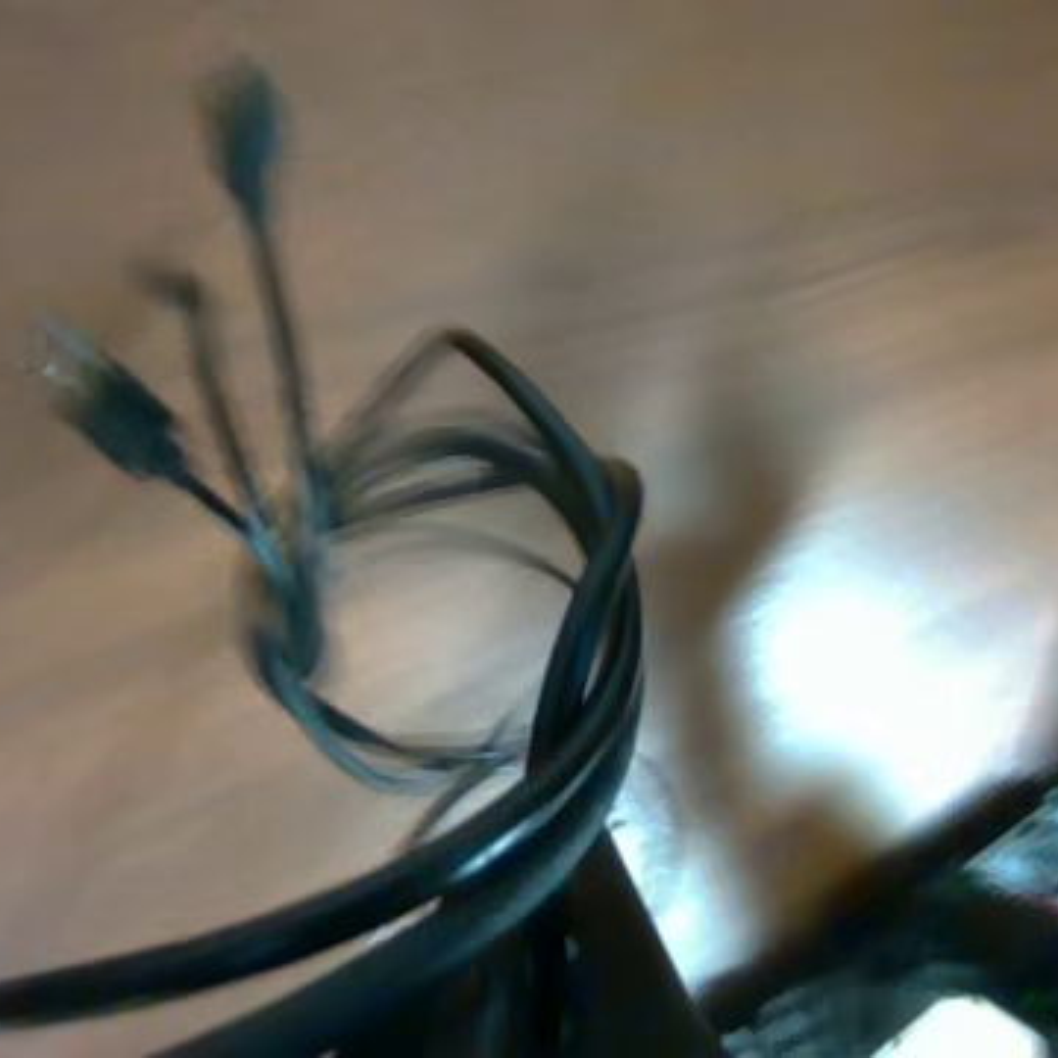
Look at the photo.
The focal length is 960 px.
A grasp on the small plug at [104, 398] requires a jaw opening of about 1.0in.
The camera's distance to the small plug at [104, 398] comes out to 12.8in.
